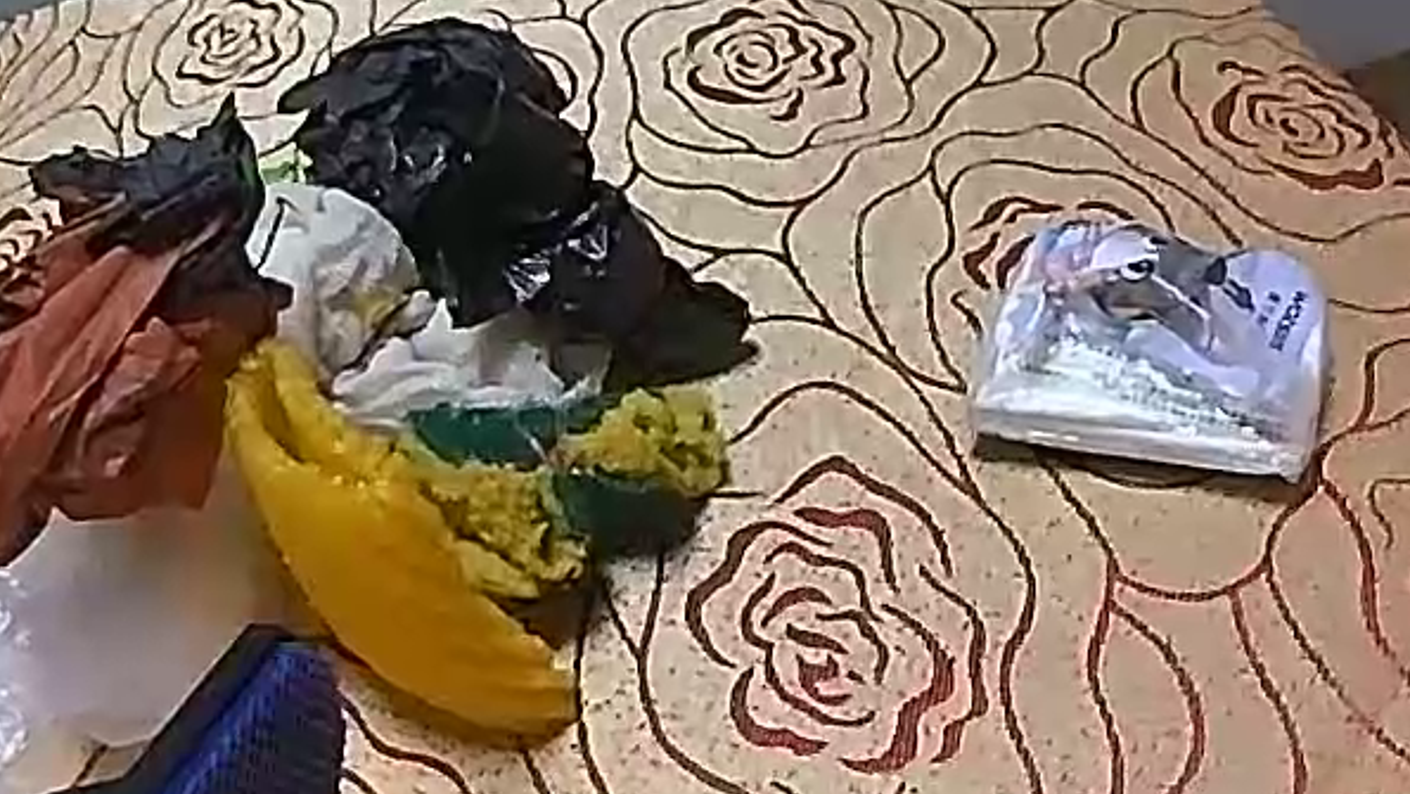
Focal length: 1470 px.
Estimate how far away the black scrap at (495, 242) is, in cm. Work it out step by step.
Actual size ≈ 4.6 cm
Edges: (443, 295), (589, 150)
Size in the image = √((589 − 443)² + (295 − 150)²) = 206 px
Depth = focal length × actual size / size in the image = 1470 × 4.6 / 206 = 32.8 cm
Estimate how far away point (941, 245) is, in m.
0.379
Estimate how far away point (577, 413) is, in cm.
29.9
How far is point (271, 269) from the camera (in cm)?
29.7
